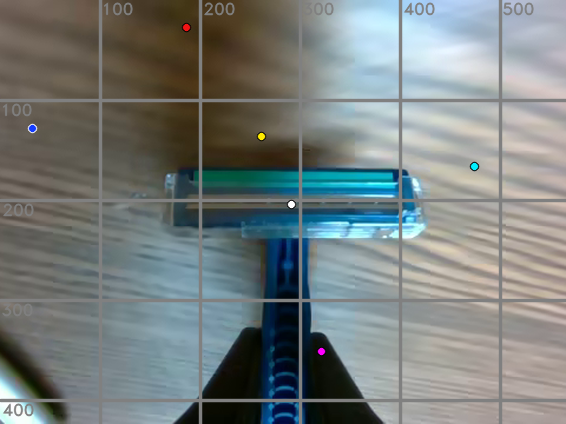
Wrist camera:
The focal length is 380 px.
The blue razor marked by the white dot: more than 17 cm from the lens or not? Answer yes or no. No
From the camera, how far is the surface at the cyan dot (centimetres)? 9.5 cm
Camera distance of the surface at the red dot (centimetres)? 7.9 cm
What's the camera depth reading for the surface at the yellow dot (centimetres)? 9.0 cm
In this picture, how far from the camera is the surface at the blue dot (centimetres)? 8.7 cm
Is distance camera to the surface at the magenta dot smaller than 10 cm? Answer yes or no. Yes
